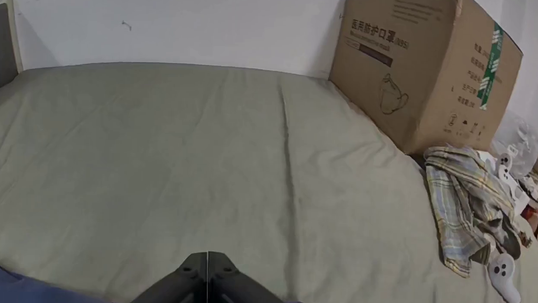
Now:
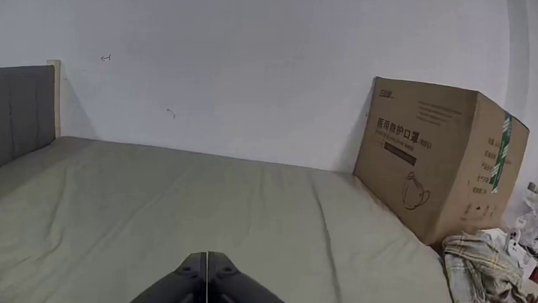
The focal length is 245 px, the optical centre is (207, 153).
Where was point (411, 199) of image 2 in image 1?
[388, 103]
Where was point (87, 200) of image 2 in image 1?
[37, 119]
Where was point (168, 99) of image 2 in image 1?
[122, 12]
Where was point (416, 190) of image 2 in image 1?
[393, 93]
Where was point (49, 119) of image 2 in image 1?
[8, 56]
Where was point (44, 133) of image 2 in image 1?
[5, 70]
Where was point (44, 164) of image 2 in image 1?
[3, 98]
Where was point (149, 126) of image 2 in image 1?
[106, 43]
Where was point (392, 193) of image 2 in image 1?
[368, 97]
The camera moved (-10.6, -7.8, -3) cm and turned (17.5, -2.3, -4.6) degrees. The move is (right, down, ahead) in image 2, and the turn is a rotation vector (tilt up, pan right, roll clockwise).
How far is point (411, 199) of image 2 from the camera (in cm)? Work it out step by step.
In image 1: (388, 103)
Lens distortion: too large to triangulate
Estimated depth ≈ 65.6 cm
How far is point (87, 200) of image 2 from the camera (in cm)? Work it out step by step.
In image 1: (37, 119)
Lens distortion: too large to triangulate
Estimated depth ≈ 60.5 cm
